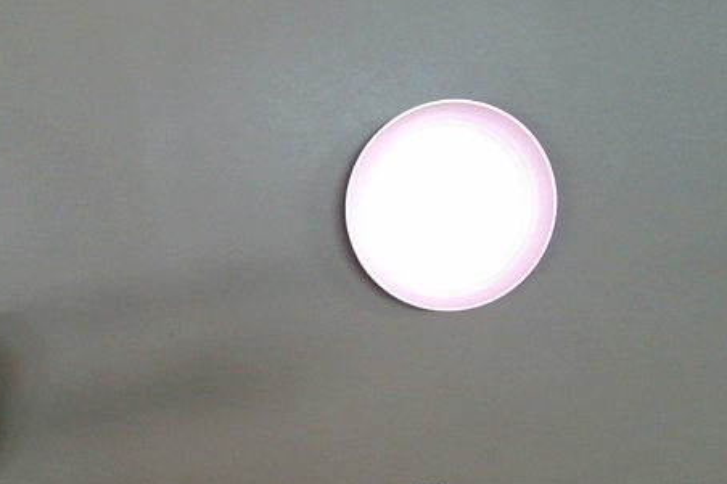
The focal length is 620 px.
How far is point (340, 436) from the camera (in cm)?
63.4
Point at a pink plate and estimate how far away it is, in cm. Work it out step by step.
Location: (452, 196)
Edge pixels: (346, 205), (555, 205)
Size in the image = 555 - 346 = 209 px
Physical size ≈ 19.4 cm
Depth = focal length * physical size / size in the image = 620 * 19.4 / 209 = 57.6 cm
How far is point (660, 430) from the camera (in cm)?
62.5
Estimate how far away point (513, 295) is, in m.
0.610
